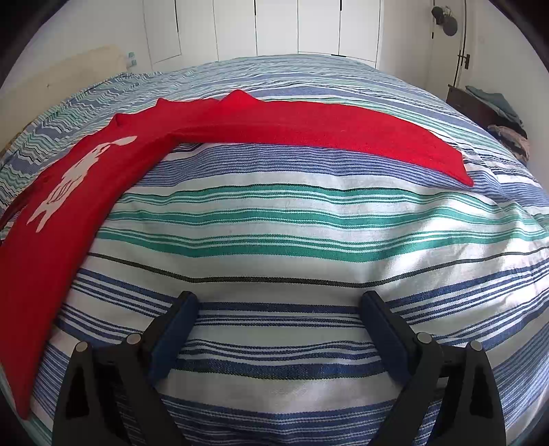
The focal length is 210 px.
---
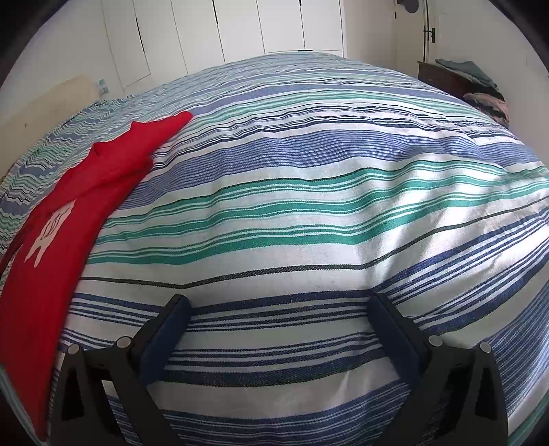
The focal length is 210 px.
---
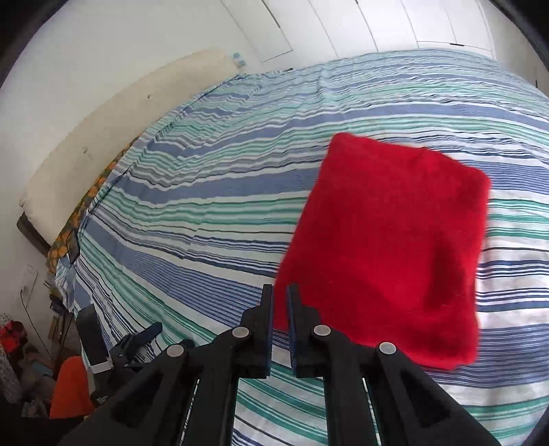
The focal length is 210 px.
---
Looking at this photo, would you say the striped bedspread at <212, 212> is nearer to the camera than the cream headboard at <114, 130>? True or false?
true
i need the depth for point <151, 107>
0.753 meters
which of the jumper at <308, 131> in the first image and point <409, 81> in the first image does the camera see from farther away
point <409, 81> in the first image
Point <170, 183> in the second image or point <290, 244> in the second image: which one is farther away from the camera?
point <170, 183> in the second image
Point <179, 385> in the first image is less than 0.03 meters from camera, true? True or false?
false
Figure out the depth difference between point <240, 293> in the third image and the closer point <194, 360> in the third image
0.156 meters
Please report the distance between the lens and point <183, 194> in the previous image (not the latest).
0.143 meters
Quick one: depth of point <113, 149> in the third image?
0.652 meters
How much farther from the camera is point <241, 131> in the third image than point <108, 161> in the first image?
0.374 meters
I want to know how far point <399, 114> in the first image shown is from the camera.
0.223 meters
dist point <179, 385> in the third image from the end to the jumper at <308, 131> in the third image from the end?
0.199 meters
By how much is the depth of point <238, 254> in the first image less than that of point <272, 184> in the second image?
0.029 meters
